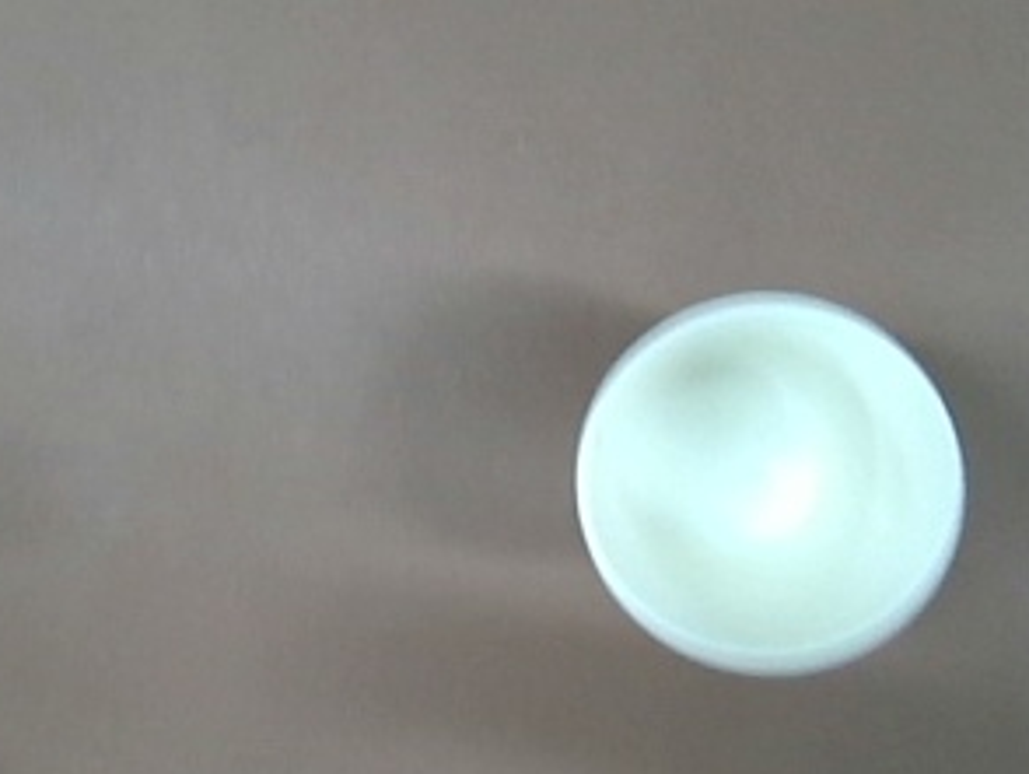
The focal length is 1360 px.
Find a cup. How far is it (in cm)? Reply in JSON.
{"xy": [771, 450], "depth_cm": 35.2}
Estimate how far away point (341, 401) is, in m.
0.38
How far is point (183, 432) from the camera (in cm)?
38.1
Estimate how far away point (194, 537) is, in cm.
38.2
